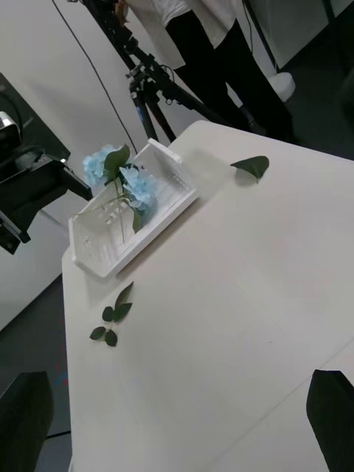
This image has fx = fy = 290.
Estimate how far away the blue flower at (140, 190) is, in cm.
79.2
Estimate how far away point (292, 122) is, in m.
1.95
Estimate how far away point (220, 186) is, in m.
0.72
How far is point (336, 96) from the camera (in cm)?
182.7
